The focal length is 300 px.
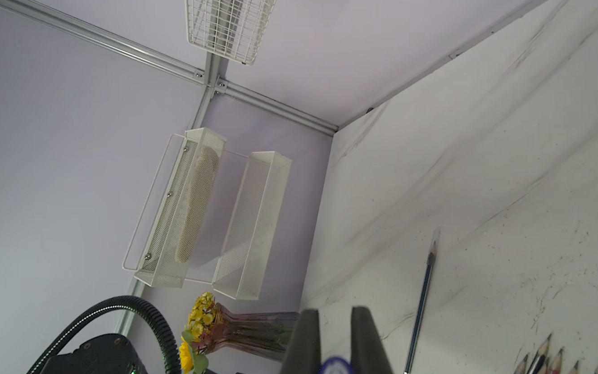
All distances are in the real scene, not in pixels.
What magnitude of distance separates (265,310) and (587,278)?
2.435 ft

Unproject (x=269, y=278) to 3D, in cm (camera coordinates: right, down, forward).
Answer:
(-7.5, 23.0, 88.0)

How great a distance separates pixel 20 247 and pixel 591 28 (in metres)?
1.037

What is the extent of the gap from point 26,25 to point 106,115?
0.855 ft

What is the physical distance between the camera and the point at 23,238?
0.729 meters

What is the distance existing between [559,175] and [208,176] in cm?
65.7

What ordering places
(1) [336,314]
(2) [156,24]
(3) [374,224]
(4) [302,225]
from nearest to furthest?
1. (3) [374,224]
2. (1) [336,314]
3. (2) [156,24]
4. (4) [302,225]

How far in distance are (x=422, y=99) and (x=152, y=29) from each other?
24.98 inches

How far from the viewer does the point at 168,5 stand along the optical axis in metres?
0.627

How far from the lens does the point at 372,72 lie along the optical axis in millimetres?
640

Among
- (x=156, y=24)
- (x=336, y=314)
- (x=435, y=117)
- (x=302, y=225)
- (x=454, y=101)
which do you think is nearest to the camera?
(x=454, y=101)

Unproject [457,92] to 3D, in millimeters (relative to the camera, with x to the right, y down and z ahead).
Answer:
(256, -142, 449)

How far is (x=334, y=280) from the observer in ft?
2.304

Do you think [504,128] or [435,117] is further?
[435,117]

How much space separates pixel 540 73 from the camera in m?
0.321

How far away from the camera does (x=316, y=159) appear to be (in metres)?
0.958

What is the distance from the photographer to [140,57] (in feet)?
2.682

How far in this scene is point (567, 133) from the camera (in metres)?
0.281

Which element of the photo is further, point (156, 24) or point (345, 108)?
point (345, 108)

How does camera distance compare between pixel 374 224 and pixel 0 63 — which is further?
pixel 0 63

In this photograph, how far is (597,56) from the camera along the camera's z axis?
0.871ft

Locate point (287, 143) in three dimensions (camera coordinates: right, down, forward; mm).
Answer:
(-30, -130, 939)

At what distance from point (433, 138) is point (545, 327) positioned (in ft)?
0.951
